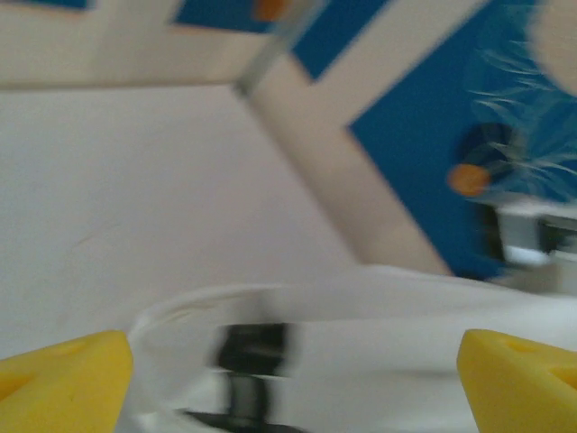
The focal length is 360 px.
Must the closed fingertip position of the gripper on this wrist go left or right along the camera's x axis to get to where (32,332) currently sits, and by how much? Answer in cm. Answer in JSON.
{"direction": "left", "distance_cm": 25.8}

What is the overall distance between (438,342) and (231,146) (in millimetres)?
562

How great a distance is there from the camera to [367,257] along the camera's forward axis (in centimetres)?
80.9

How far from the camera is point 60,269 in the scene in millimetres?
394

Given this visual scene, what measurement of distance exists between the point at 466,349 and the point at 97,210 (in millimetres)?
469

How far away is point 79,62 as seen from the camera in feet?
1.627

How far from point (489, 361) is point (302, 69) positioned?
75.8 cm

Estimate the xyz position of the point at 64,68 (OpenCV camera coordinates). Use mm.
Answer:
(-312, -205, 487)

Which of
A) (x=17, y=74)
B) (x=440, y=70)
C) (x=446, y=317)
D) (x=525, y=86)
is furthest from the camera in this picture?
(x=440, y=70)

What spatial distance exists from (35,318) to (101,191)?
17.8 cm

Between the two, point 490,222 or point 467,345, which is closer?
point 467,345

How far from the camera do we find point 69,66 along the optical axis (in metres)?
0.490

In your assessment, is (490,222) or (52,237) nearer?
(490,222)

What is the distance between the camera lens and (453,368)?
19.2 centimetres

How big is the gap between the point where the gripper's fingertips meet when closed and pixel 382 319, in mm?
135

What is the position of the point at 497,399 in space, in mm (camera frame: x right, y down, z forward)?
(46, 41, 78)

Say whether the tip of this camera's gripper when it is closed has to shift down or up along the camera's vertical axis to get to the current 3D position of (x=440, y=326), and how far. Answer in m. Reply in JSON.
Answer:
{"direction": "down", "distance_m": 0.028}

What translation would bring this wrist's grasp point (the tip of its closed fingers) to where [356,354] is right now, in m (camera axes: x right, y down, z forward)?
(0.039, 0.049, 0.119)

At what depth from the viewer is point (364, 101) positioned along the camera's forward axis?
2.308 feet

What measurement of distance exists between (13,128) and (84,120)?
0.089 m

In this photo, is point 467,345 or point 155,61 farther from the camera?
point 155,61

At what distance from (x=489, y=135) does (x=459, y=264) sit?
25.3 centimetres

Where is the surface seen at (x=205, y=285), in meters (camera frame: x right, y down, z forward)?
(-0.118, 0.098, 0.499)

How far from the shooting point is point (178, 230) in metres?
0.517

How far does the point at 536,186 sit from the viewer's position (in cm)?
58.8

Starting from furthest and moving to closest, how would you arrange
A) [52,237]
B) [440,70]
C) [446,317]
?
[440,70] > [52,237] > [446,317]

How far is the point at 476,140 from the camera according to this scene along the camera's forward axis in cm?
61.6
